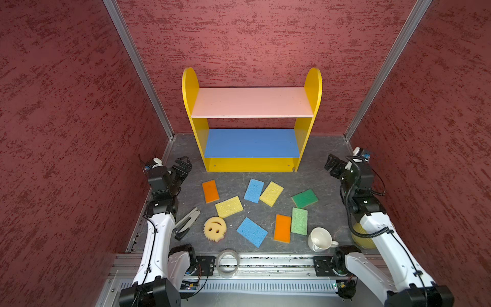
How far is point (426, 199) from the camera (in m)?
0.713
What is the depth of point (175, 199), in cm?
59.6
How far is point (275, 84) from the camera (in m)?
0.984
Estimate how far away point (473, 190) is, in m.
0.553
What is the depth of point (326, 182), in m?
1.001
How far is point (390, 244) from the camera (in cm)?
46.1
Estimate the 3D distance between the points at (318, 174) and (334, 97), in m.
0.446
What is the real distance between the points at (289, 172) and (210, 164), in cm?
45.4
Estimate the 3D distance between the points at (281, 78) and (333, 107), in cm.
38.6
